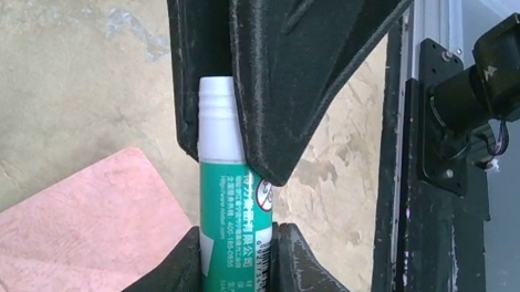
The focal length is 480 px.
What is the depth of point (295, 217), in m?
0.410
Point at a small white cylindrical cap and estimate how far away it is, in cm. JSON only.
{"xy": [218, 114], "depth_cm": 11.6}
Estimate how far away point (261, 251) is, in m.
0.121
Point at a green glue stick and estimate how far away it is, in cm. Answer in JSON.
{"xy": [235, 189], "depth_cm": 11.8}
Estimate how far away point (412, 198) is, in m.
0.491
